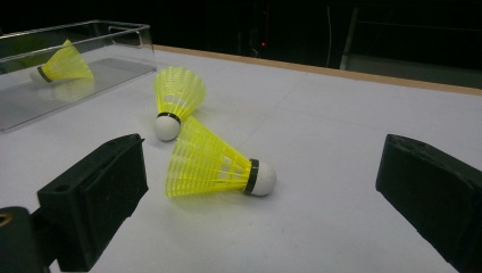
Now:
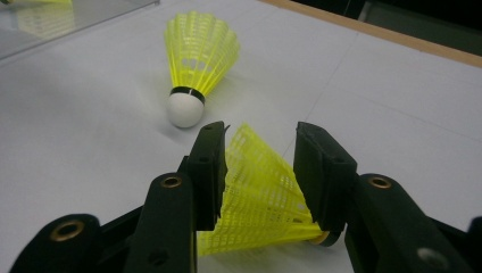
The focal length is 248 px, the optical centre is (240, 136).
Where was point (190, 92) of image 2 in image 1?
[168, 115]
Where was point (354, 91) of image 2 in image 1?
[296, 109]
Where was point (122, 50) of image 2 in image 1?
[127, 101]
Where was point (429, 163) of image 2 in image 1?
[346, 147]
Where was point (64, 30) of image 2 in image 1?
[87, 93]
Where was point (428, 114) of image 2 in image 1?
[352, 118]
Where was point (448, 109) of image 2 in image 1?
[370, 114]
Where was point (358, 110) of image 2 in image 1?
[297, 120]
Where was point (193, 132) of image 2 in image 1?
[173, 143]
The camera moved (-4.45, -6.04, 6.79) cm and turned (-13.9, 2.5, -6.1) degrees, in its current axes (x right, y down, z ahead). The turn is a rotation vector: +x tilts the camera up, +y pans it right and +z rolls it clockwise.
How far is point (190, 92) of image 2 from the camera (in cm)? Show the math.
In image 1: (168, 115)
Lens distortion: small
With the camera's turn undone = (168, 115) rotated by (13.9, -2.5, 6.1) degrees = (158, 42)
Parallax in y = 42 - 92 = -50 px
Pixels from centre = 42 - 136 = -94 px
Depth = (focal length × move down - pixels from centre × move ahead) / parallax = (248 × (-6.04) - (-94) × 6.79) / (-50) = (-1497.92 - (-638.26)) / (-50) = -859.66 / (-50) = 17.2 cm
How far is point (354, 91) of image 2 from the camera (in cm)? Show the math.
In image 1: (296, 109)
Lens distortion: small
With the camera's turn undone = (296, 109) rotated by (13.9, -2.5, 6.1) degrees = (293, 52)
Parallax in x = 293 - 354 = -61 px
Pixels from centre = 293 - 240 = 53 px
Depth = (focal length × move right - pixels from centre × move ahead) / parallax = (248 × (-4.45) - 53 × 6.79) / (-61) = (-1103.6 - 359.87) / (-61) = -1463.47 / (-61) = 24.0 cm
